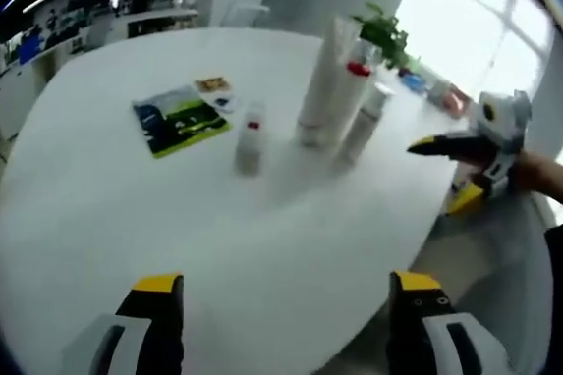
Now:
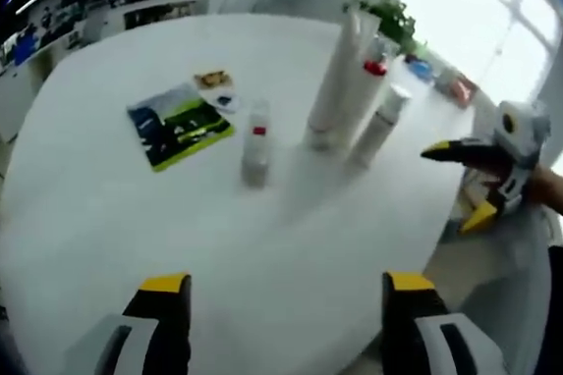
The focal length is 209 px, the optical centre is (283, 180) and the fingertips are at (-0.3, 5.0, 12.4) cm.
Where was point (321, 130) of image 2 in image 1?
[311, 125]
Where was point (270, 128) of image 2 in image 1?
[264, 123]
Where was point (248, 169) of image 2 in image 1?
[242, 156]
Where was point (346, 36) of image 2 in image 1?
[330, 39]
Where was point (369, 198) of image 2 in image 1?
[357, 191]
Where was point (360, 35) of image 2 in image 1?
[342, 37]
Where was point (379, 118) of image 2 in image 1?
[364, 114]
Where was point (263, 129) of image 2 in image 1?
[257, 124]
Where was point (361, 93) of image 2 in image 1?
[346, 94]
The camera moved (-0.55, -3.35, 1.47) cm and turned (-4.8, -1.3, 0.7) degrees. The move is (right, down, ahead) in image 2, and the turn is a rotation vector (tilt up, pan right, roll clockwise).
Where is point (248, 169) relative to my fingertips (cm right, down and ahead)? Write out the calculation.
Match in image 1: (242, 156)
Lens distortion: small
Corrected for the turn = (242, 156) rotated by (4.8, 1.3, -0.7) degrees = (246, 139)
Disparity in y = 139 − 169 = -30 px
Pixels from centre = 139 − 180 = -41 px
Depth = (focal length × move down − pixels from centre × move ahead) ÷ disparity = (209 × (-3.35) − (-41) × 1.47) ÷ (-30) = (-700.15 − (-60.27)) ÷ (-30) = -639.88 ÷ (-30) = 21.3 cm
Right of the camera = (x − centre x) × depth ÷ focal length = (248 − 283) × 21.3 ÷ 209 = -3.6 cm
Down from the camera = (y − centre y) × depth ÷ focal length = (169 − 180) × 21.3 ÷ 209 = -1.1 cm
From the fingertips = (right, down, depth) − fingertips = (-3.6, -1.1, 21.3) − (-0.3, 5.0, 12.4) = (-3.3, -6.1, 8.9) cm
Between the fingers? no
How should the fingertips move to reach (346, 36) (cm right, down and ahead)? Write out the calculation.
Match in image 1: (330, 39)
Lens distortion: too large to triangulate
Depth by eye ≈ 15.6 cm
Right of the camera ≈ 6.0 cm
Down from the camera ≈ -13.5 cm
From the fingertips = (right, down, depth) − fingertips = (6.0, -13.5, 15.6) − (-0.3, 5.0, 12.4) = (6.3, -18.5, 3.2) cm
Between the fingers? no
